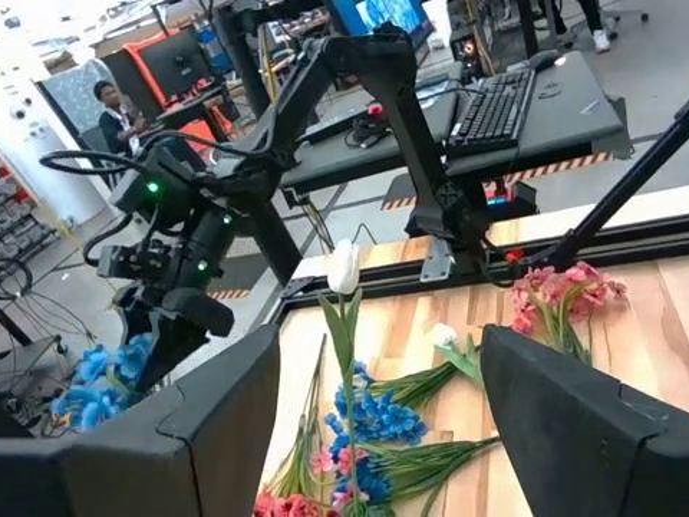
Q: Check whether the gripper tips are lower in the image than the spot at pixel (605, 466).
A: No
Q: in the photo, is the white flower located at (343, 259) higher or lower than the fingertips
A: Higher
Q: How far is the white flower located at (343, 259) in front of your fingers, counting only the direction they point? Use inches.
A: Approximately 11 in
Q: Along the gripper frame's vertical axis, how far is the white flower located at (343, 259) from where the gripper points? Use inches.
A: Down 3 in
